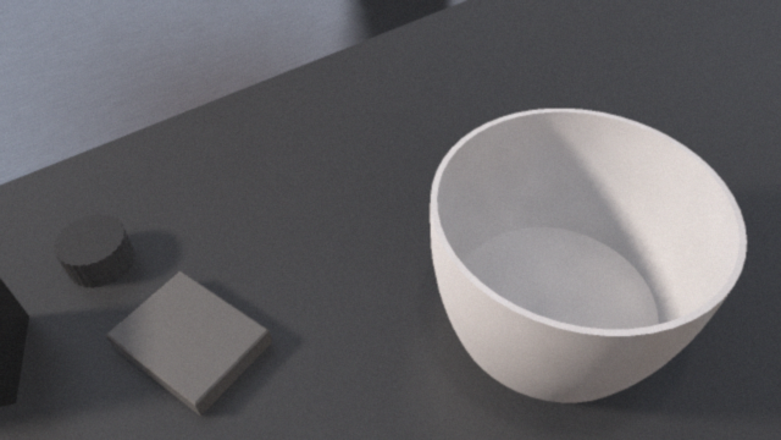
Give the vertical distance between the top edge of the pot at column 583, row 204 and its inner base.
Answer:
0.065 meters
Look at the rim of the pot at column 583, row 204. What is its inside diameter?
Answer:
0.111 meters
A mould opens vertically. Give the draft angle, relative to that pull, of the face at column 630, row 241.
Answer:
16°
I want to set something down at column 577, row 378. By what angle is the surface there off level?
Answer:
82°
